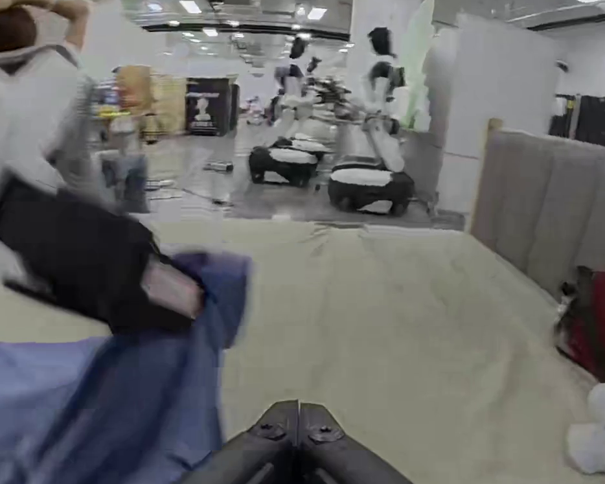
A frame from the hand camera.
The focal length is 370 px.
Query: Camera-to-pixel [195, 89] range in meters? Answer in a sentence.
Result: From the lens, pixel [195, 89] is about 6.58m away.
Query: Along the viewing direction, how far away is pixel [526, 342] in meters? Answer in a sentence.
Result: The camera is separated from pixel [526, 342] by 0.55m.
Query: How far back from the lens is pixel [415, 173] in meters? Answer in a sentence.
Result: Pixel [415, 173] sits 3.55m from the camera.
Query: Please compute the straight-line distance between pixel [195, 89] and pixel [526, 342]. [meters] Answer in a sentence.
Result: From pixel [195, 89] to pixel [526, 342] it is 7.23m.
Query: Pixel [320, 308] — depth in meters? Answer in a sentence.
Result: The camera sees pixel [320, 308] at a depth of 0.63m.
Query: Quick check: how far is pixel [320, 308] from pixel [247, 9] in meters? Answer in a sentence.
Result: Going straight from pixel [320, 308] to pixel [247, 9] covers 7.95m.
